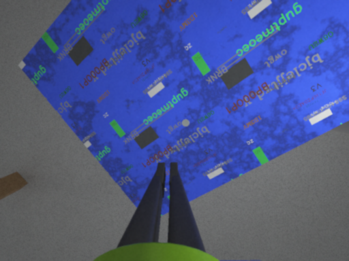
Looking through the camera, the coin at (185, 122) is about 40.1 centimetres away.
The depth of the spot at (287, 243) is 130.1 centimetres.
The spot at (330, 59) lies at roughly 32.4 centimetres from the camera.
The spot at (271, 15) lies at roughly 31.9 centimetres from the camera.
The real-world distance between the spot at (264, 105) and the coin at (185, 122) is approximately 21.5 centimetres.
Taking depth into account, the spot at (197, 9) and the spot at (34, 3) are 155.0 centimetres apart.
